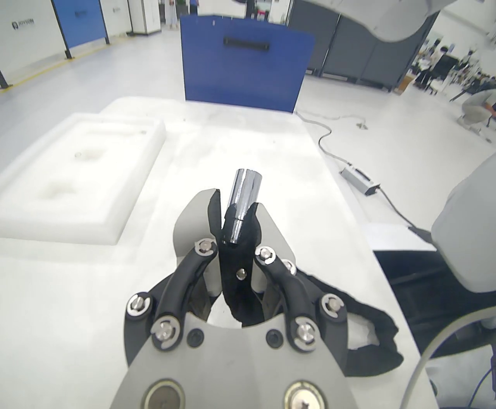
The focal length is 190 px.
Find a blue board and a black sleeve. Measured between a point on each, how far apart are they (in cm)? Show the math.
Blue board: pixel (248, 70), depth ≈ 58.9 cm
Black sleeve: pixel (372, 336), depth ≈ 20.3 cm
Gap across the image ≈ 60.8 cm
Depth gap = 58.9 − 20.3 = 38.6 cm
Straight-line distance = √(gap across the image² + depth gap²) = √(60.8² + 38.6²) = 72.0 cm
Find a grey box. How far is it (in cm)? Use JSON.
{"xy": [355, 179], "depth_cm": 138.6}
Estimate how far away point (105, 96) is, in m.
1.954
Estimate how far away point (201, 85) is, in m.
0.633
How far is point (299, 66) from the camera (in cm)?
57.3
